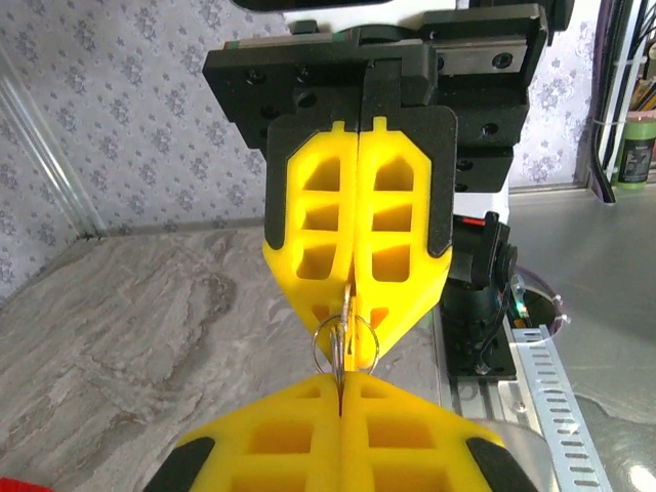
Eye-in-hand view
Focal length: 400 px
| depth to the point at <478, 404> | 0.404m |
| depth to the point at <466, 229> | 0.396m |
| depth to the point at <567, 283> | 0.518m |
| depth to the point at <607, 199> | 0.644m |
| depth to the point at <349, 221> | 0.106m |
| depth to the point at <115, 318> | 0.608m |
